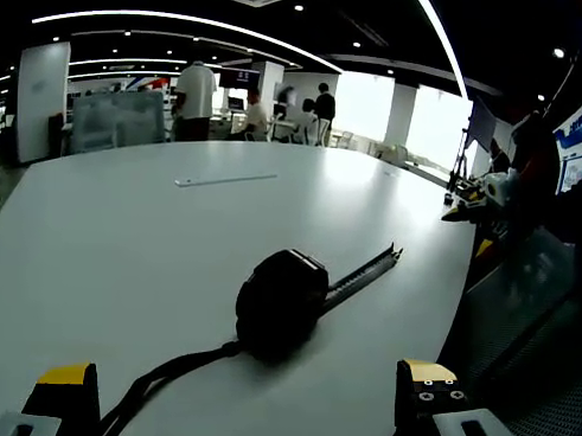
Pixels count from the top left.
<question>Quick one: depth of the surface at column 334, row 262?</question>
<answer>Around 345 millimeters.</answer>
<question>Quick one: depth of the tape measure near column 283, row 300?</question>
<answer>Around 196 millimeters.</answer>
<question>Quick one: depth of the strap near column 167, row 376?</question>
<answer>Around 152 millimeters.</answer>
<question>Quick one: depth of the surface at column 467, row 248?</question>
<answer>Around 511 millimeters.</answer>
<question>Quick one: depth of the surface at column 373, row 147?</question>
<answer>Around 5830 millimeters.</answer>
